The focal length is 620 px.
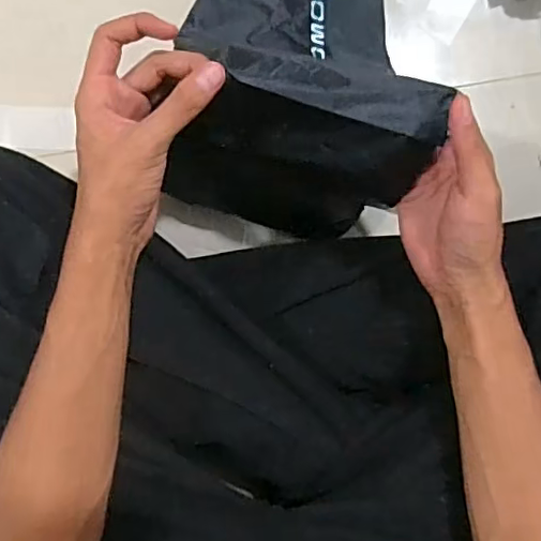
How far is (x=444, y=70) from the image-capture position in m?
0.583

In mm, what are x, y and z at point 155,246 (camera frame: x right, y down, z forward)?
(-89, -21, 489)

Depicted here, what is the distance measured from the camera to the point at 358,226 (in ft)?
1.935

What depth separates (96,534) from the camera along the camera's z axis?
389 mm

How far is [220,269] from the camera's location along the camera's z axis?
0.508 meters

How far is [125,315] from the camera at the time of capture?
1.301 feet

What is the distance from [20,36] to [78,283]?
1.141ft

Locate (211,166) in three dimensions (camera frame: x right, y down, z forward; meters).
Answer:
(-0.052, -0.094, 0.542)

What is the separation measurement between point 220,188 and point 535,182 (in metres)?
0.308

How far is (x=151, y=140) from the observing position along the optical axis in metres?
0.364

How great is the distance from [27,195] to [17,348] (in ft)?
0.311

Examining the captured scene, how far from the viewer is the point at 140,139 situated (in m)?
0.363

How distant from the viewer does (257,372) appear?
0.501 metres

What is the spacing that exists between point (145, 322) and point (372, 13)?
338 millimetres

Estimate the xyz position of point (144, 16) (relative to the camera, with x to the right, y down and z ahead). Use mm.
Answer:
(-79, -159, 368)

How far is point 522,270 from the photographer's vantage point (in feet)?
1.512
